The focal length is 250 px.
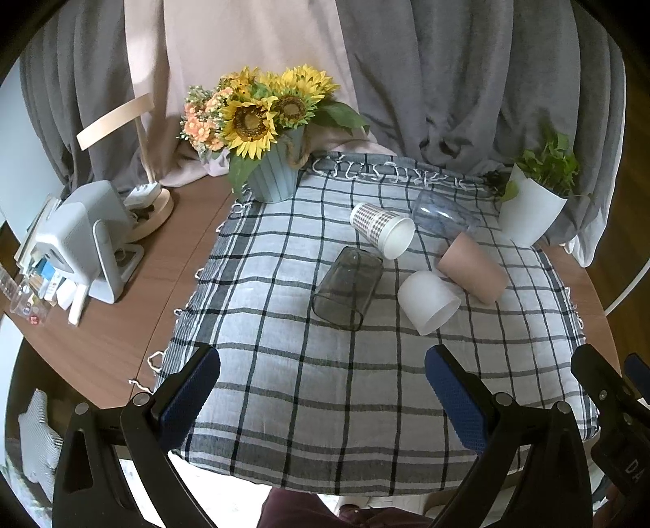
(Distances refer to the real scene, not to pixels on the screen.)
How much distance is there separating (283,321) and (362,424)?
16.4 cm

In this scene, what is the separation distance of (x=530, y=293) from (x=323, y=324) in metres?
0.38

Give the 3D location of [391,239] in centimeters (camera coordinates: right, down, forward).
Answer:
(10.6, -5.6, 37.0)

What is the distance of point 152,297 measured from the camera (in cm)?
35.3

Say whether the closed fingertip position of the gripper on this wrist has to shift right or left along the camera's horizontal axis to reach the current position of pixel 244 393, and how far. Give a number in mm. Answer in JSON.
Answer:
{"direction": "left", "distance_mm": 91}

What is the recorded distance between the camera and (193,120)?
11.09 inches

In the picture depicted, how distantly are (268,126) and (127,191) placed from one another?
608 mm

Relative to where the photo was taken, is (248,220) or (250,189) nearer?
(248,220)

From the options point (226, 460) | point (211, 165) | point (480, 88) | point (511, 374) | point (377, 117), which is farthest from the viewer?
point (211, 165)

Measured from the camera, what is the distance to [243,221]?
0.46m

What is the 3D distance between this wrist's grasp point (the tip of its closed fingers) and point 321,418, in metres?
0.17

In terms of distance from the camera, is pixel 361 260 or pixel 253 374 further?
pixel 361 260

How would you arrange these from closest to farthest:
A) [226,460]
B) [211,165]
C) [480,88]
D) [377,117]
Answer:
[226,460]
[480,88]
[377,117]
[211,165]

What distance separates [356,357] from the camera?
29.2 cm

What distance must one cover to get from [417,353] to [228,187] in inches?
21.08

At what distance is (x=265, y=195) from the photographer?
473 mm

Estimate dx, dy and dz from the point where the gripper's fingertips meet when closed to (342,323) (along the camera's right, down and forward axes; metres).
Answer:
(0.027, 0.028, 0.191)

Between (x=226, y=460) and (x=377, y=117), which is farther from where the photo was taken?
(x=377, y=117)

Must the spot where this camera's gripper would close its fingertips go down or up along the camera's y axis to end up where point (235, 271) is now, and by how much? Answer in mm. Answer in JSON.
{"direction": "up", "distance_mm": 41}

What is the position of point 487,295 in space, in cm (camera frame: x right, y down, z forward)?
(24.2, 2.9, 30.8)

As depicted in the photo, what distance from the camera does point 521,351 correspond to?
27.6cm

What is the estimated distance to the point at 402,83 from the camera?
365 millimetres

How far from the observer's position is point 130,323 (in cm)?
31.8

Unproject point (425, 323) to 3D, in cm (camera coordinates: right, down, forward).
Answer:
(12.0, 5.6, 26.9)

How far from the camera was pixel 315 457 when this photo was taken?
217mm

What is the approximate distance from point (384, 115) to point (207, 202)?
461mm

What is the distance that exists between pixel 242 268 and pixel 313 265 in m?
0.11
